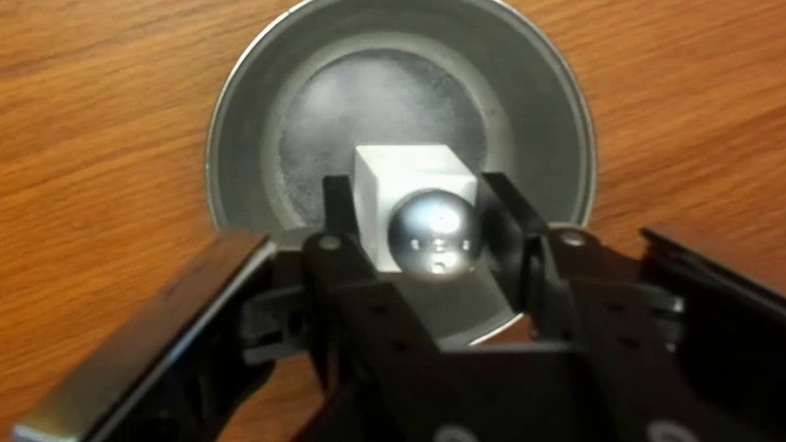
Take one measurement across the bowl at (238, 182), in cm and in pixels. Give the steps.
True size ≈ 11.0 cm
Edges: (214, 111), (582, 96)
Size in pixels = √((582 − 214)² + (111 − 96)²) = 368 px
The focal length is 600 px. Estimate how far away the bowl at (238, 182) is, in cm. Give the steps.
Distance from the camera = focal length × true size ÷ size in pixels = 600 × 11.0 ÷ 368 = 17.9 cm
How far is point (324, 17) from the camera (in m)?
0.19
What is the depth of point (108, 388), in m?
0.08
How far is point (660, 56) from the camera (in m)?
0.22
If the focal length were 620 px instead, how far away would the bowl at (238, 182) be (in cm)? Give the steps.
Distance from the camera = focal length × true size ÷ size in pixels = 620 × 11.0 ÷ 368 = 18.5 cm
